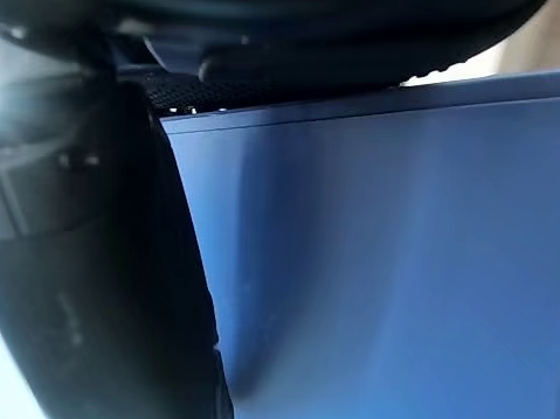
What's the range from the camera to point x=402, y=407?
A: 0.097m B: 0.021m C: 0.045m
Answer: A
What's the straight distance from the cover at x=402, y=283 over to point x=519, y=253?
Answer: 0.025m
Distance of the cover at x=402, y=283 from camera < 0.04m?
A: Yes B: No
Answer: B
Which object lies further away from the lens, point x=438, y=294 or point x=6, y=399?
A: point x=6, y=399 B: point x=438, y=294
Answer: A
